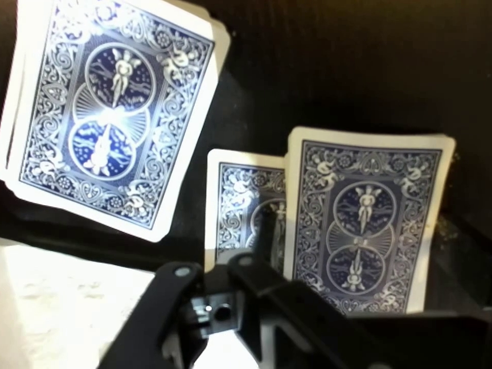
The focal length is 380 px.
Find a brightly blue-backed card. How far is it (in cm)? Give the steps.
Pixel: (118, 94)
Endpoints: (25, 77), (198, 134)
Apparent size = √((198 − 25)² + (134 − 77)²) = 182 px
Physical size ≈ 6.4 cm
Distance from the camera = focal length × physical size ÷ apparent size = 380 × 6.4 ÷ 182 = 13.4 cm
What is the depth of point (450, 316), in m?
0.096
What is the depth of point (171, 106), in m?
0.139
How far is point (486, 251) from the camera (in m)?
0.128
